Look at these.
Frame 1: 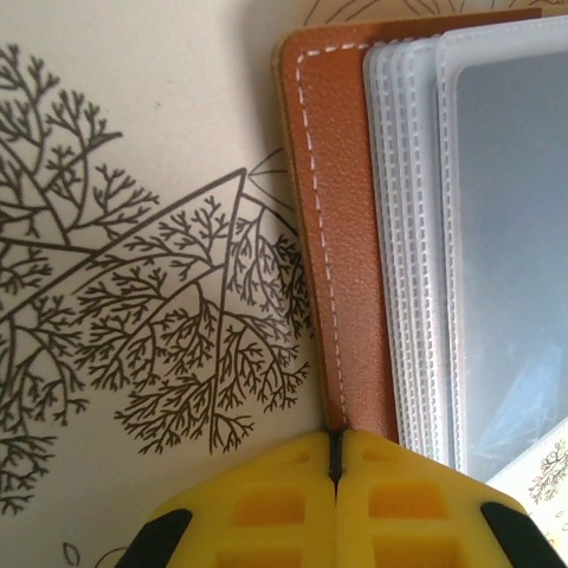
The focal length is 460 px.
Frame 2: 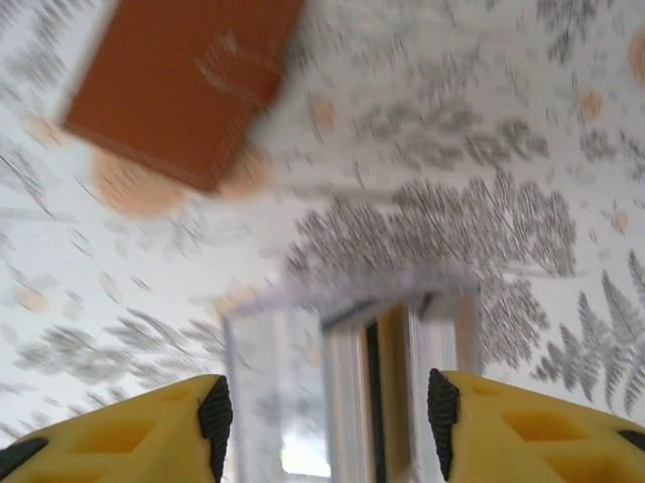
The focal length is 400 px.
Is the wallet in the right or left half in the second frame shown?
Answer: left
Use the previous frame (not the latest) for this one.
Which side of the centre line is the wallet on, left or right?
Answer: right
